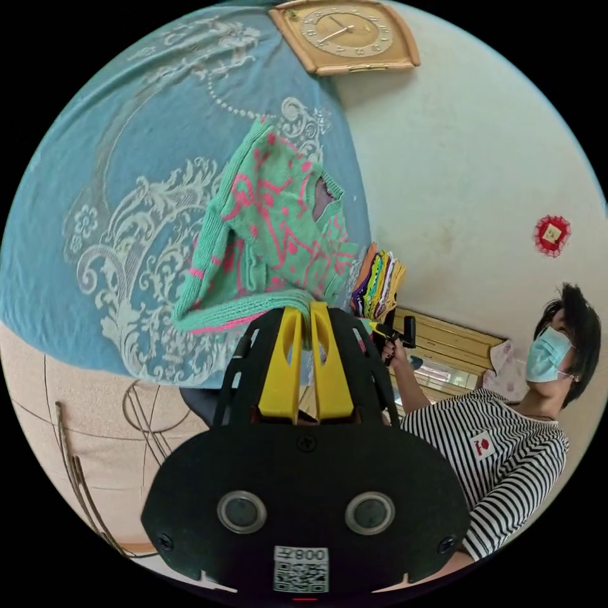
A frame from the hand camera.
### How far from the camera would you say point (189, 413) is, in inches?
Roughly 49.4 in from the viewpoint.

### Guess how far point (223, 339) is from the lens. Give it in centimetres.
Somewhere near 48.0 cm.

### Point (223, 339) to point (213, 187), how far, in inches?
approx 15.9 in

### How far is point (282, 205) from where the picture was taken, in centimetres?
It's 44.8 cm away.

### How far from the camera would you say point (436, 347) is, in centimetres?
That's 219.1 cm.

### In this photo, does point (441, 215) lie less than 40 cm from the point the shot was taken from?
No

